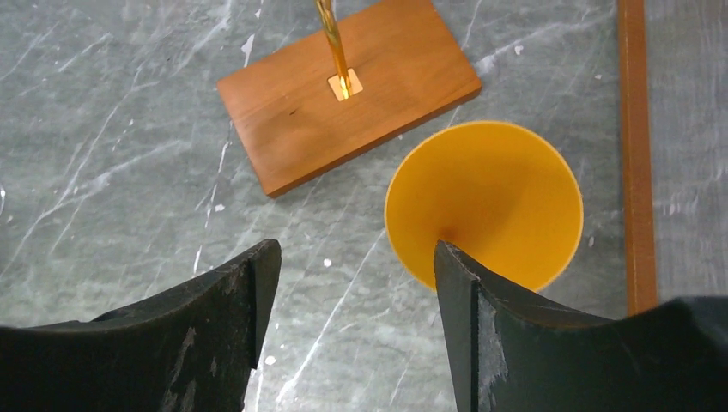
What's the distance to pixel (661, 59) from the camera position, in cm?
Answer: approximately 33 cm
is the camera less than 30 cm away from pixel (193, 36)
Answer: nope
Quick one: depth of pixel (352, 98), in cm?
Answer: approximately 33 cm
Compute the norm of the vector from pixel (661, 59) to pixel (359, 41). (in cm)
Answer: approximately 28 cm
